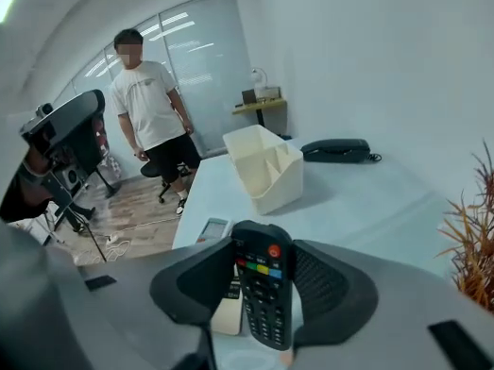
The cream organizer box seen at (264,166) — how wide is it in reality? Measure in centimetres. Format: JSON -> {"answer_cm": 13.7}
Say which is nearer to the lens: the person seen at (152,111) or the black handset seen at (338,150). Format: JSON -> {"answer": "black handset"}
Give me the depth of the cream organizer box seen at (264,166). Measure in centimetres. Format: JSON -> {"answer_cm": 30.9}
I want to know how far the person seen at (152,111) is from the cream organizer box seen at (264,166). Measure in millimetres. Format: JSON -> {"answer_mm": 1070}
